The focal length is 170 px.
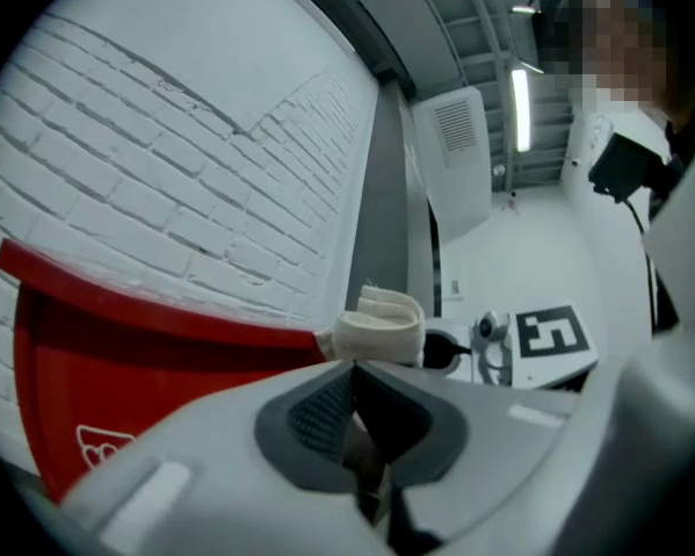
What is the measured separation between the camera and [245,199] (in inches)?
13.81

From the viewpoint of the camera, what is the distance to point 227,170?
31.3cm

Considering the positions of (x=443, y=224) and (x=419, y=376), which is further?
(x=443, y=224)

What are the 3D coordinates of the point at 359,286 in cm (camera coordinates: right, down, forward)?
(3.6, 2.5, 54.5)

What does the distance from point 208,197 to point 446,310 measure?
3046mm

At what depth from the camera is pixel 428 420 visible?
4.9 centimetres

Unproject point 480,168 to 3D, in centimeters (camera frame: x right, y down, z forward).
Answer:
(181.1, -147.3, 180.2)

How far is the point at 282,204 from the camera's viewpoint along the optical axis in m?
0.43

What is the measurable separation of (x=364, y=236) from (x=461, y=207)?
2.85 m

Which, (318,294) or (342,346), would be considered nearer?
(342,346)

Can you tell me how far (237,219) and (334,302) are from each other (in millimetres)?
349

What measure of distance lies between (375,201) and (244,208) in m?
0.47

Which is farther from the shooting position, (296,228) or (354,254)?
(354,254)

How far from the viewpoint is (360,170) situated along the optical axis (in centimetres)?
74.7

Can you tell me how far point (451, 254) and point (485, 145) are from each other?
1.81 meters

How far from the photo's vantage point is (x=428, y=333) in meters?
0.17

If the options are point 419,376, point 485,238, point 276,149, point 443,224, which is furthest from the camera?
point 443,224

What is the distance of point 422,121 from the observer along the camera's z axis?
1.49 meters

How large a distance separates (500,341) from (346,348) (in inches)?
5.01

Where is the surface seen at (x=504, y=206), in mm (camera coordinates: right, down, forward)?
(2927, -1333, 2490)

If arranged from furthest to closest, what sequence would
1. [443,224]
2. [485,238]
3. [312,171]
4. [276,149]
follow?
[443,224] > [485,238] > [312,171] > [276,149]

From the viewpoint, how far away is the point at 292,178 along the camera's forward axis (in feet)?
1.52

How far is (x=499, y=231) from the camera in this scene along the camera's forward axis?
2.46 meters
